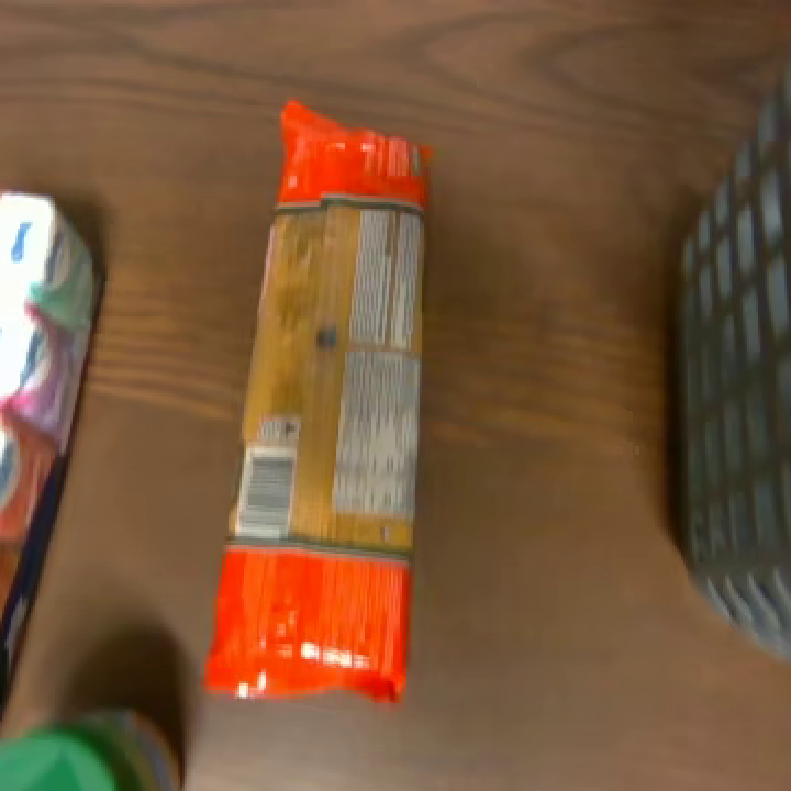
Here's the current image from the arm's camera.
The physical width of the long packet @ (315,581) comes out to 86 mm.
At its longest, the long packet @ (315,581) measures roughly 296 mm.
